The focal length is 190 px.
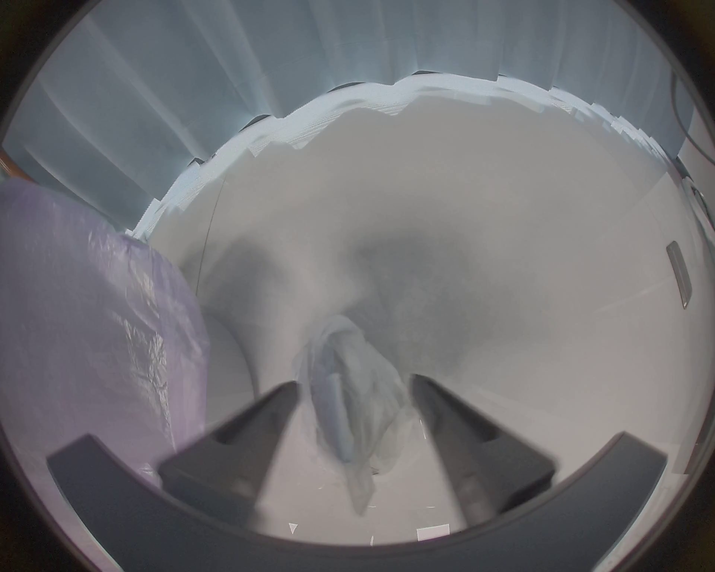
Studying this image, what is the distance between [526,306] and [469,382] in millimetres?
78

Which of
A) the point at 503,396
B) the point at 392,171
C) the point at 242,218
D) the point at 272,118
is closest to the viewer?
the point at 503,396

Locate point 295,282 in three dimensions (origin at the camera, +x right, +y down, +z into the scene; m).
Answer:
(-0.059, -0.004, 0.183)

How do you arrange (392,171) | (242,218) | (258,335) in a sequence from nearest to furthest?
1. (258,335)
2. (392,171)
3. (242,218)

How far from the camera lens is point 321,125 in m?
0.289

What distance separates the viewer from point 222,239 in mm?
239

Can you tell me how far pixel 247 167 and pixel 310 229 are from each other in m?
0.246

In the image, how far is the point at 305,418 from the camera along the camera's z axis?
13.6 centimetres

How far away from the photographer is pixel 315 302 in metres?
0.170

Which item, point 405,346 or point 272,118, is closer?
point 405,346

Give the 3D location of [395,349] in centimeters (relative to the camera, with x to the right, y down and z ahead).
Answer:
(3.0, 4.8, 14.2)

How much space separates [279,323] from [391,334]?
0.103 metres

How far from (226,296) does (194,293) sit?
7.5 cm

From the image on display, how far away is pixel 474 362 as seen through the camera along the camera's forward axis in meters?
0.124

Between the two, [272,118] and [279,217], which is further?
[272,118]

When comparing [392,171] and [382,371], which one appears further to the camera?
[392,171]

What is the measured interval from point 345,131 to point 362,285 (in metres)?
0.268

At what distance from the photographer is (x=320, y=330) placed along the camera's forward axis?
0.159 metres

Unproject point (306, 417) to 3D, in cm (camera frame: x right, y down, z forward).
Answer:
(-4.1, 10.7, 13.7)

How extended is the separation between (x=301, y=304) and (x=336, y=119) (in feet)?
1.134

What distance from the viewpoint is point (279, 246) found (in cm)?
20.4

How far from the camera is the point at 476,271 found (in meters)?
0.146

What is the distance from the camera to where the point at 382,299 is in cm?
15.7
